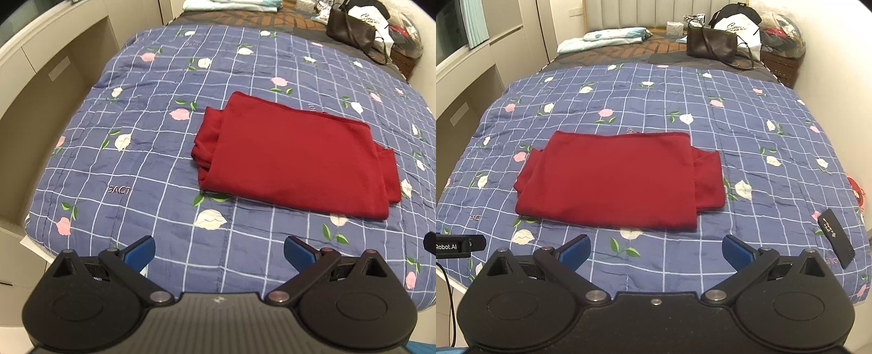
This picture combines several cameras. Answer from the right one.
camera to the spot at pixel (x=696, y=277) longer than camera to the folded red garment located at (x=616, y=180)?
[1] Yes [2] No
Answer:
[2] No
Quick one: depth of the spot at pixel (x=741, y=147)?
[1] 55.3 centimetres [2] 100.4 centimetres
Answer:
[1] 55.3 centimetres
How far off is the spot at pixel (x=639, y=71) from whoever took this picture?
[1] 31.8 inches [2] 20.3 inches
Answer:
[1] 31.8 inches
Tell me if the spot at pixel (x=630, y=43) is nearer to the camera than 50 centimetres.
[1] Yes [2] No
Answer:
[2] No
